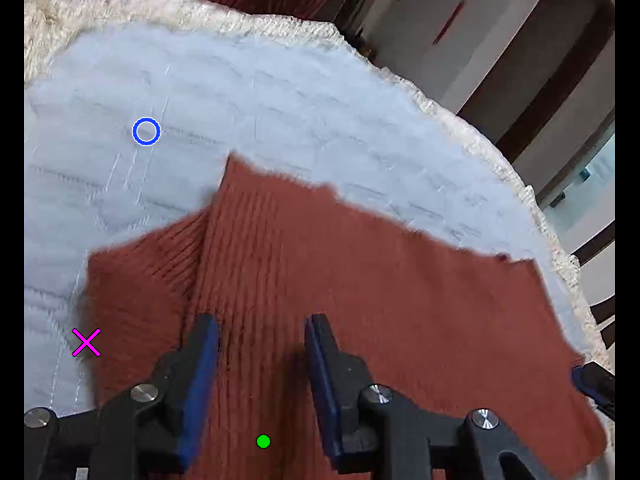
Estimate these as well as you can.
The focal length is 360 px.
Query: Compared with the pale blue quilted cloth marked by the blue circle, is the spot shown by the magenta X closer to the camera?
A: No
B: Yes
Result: B
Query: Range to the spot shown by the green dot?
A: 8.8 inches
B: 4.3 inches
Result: B
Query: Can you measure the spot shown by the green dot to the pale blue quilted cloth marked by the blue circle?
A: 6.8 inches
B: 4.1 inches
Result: A
